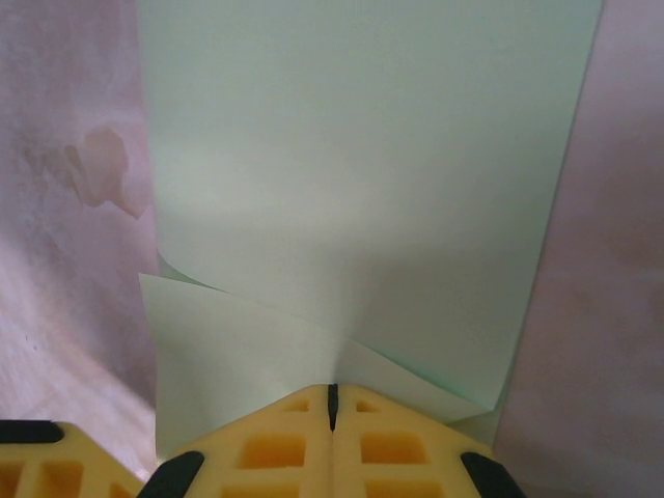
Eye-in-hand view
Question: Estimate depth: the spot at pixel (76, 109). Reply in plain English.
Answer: The camera is separated from the spot at pixel (76, 109) by 0.133 m.

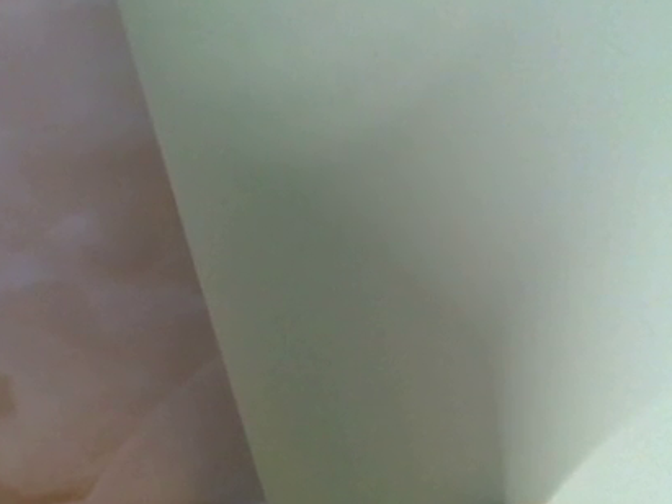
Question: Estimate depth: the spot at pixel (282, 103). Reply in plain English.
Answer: The camera is separated from the spot at pixel (282, 103) by 0.078 m.

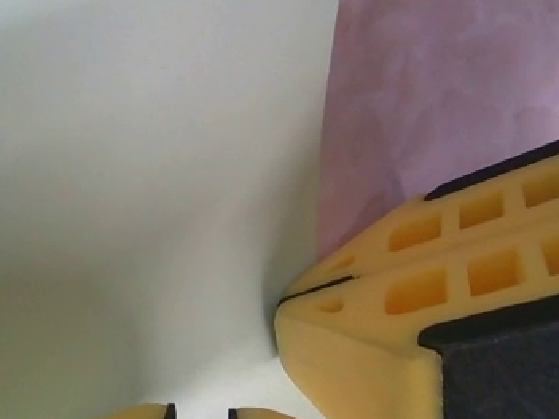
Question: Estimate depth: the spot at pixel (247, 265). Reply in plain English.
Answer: The camera is separated from the spot at pixel (247, 265) by 0.117 m.

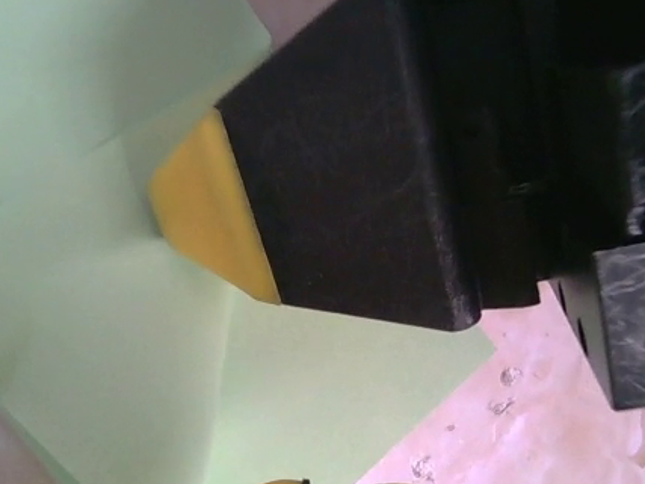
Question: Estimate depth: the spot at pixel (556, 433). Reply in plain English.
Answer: The camera is separated from the spot at pixel (556, 433) by 0.204 m.

